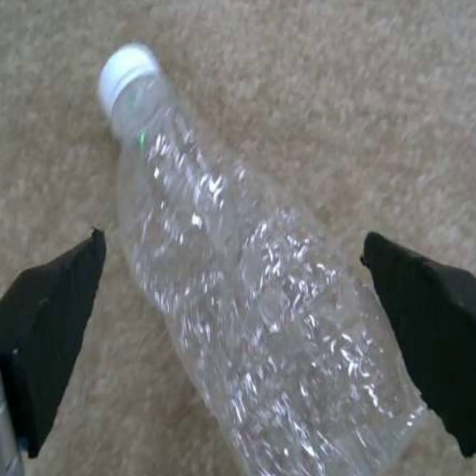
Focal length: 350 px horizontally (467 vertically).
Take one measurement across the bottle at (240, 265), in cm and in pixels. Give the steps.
True span ≈ 9.0 cm
Edges: (160, 311), (317, 222)
Apparent span = √((317 - 160)² + (311 - 222)²) = 180 px
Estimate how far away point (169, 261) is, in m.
0.177
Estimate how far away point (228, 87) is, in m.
0.227
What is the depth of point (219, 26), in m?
0.248
